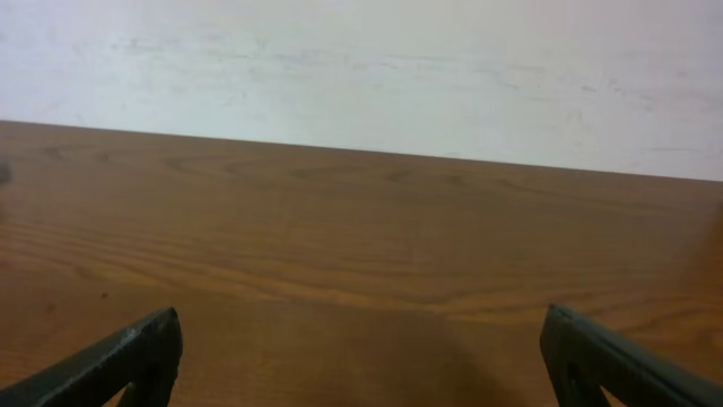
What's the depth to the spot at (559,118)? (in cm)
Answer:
56 centimeters.
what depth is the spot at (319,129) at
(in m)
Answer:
0.61 meters.
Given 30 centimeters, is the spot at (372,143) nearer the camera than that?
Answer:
No.
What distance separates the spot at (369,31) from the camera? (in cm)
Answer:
53 centimeters.
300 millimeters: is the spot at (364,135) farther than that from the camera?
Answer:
Yes.
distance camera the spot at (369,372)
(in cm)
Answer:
27 centimeters.
